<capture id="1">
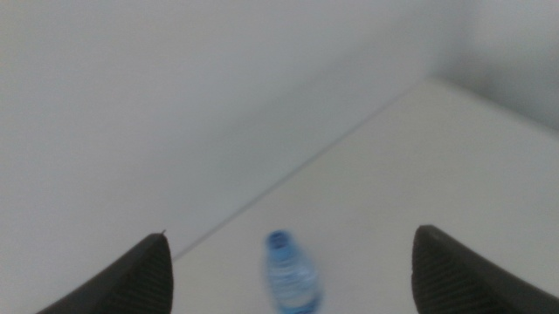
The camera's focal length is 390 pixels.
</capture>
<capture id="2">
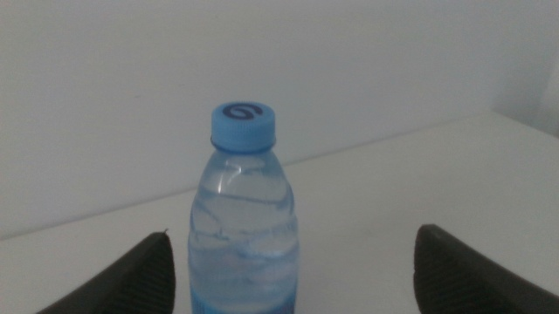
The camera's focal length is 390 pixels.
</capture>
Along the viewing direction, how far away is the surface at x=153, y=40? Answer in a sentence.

The camera is 0.337 m from the surface at x=153, y=40.

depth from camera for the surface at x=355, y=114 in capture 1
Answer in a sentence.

I'd estimate 0.755 m.

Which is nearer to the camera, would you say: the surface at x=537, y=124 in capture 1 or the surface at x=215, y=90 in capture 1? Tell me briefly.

Should be the surface at x=215, y=90 in capture 1.

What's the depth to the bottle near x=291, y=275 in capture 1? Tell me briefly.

Close to 0.458 m.

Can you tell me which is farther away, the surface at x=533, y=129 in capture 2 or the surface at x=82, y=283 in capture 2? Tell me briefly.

The surface at x=533, y=129 in capture 2, I'd say.

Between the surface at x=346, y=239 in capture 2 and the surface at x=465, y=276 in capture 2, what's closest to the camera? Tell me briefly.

Going with the surface at x=465, y=276 in capture 2.

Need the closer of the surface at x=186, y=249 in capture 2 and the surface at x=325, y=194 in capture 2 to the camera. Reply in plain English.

The surface at x=186, y=249 in capture 2, by the look of it.

